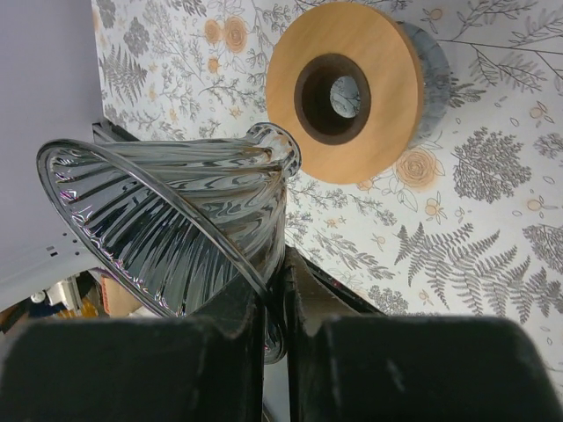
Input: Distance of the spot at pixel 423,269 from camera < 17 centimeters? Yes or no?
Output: no
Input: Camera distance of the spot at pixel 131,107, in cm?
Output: I'd estimate 61.5 centimeters.
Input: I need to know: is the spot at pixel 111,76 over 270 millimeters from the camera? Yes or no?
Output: yes
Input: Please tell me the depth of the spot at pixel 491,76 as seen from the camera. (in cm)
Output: Maybe 26.1 centimeters.
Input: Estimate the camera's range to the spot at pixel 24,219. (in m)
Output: Close to 0.729 meters.
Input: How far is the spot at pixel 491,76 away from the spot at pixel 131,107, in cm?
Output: I get 56.2 centimeters.
